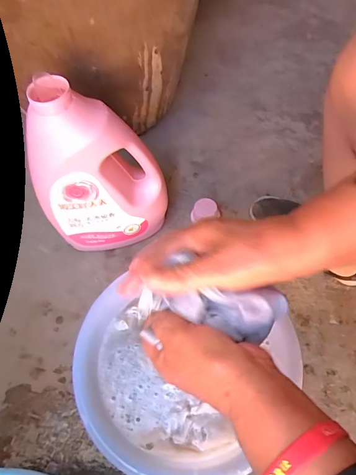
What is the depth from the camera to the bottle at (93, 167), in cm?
63.1
